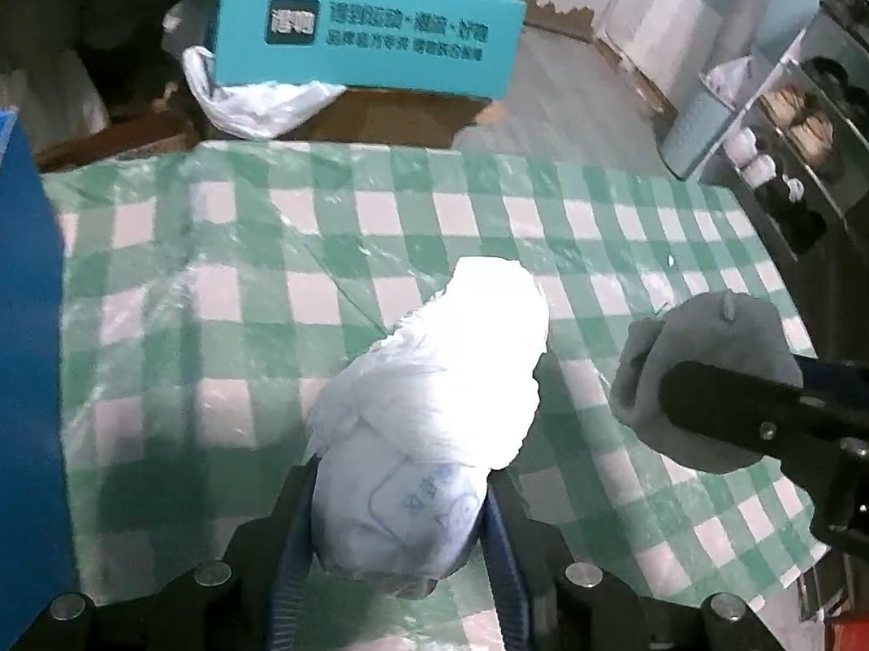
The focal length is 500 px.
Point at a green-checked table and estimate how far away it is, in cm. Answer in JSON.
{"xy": [252, 308], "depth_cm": 26.4}
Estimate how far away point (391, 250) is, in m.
0.32
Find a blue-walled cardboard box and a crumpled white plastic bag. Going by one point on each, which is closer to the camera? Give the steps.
Blue-walled cardboard box: pixel (8, 389), depth ≈ 15.1 cm
Crumpled white plastic bag: pixel (438, 405), depth ≈ 10.6 cm
Depths: 10.6 < 15.1
Closer to the camera: crumpled white plastic bag
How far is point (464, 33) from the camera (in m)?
0.47
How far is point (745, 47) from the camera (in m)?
0.96
